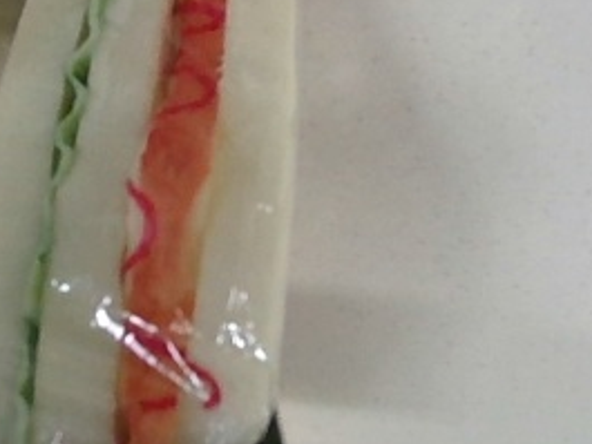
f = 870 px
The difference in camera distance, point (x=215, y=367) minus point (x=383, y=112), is -0.043 m.
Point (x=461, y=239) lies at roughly 0.185 m from the camera.
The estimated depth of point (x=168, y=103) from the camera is 0.144 m.
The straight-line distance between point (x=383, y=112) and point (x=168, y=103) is 0.049 m.
